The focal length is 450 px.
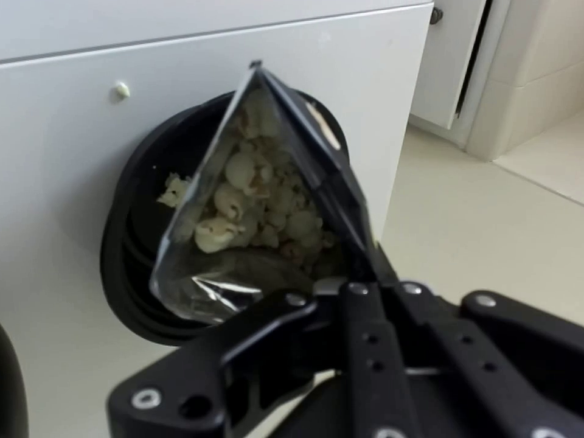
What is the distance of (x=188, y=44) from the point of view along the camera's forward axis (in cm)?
25.2

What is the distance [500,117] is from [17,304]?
0.866 metres

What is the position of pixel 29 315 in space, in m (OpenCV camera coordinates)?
(-0.165, 0.061, 0.275)

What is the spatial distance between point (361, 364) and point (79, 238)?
0.760ft

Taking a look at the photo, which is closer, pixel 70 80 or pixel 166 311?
pixel 70 80

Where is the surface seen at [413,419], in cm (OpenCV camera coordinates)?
(2.0, 3.2, 7.3)

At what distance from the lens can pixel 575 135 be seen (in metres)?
1.008

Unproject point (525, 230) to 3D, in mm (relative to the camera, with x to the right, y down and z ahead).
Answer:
(382, 19, 745)

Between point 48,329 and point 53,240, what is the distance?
0.070 metres

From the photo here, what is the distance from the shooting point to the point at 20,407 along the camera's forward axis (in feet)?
0.582

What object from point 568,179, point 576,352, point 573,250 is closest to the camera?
point 576,352

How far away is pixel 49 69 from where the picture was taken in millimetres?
213

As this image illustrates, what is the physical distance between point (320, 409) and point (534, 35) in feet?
2.862

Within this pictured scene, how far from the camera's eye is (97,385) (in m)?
0.348

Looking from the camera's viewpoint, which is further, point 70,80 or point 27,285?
point 27,285

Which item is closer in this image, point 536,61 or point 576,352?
point 576,352

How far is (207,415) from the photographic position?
8.5 cm

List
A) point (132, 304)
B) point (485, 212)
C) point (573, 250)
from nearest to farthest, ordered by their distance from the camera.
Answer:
point (132, 304) < point (573, 250) < point (485, 212)

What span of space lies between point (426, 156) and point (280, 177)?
32.76 inches

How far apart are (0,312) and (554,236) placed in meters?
0.762

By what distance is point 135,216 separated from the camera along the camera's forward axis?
281mm

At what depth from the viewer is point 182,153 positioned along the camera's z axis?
0.914 feet

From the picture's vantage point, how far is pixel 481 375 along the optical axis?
0.086 metres
